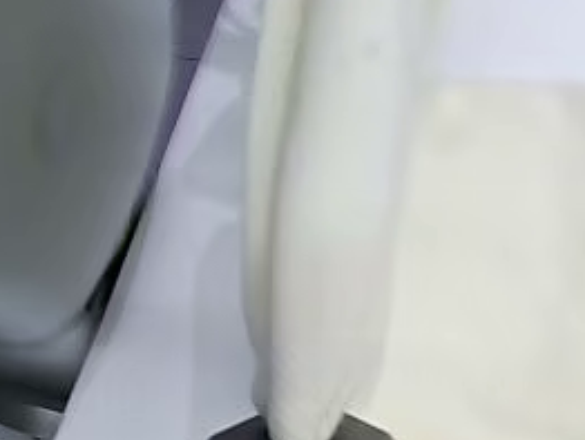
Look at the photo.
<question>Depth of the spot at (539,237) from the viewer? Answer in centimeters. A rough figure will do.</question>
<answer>26 cm</answer>
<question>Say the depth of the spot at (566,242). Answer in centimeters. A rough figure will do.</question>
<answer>26 cm</answer>
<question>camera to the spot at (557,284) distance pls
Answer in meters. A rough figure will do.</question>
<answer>0.25 m</answer>
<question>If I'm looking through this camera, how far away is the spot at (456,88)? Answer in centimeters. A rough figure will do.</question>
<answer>31 cm</answer>
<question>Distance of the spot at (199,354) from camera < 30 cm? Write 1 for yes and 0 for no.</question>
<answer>1</answer>
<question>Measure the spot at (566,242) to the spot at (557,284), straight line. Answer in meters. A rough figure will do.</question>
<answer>0.02 m</answer>
